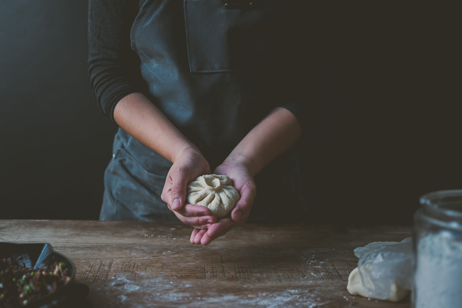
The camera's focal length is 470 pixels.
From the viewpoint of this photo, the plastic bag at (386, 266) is 71.9 centimetres away.
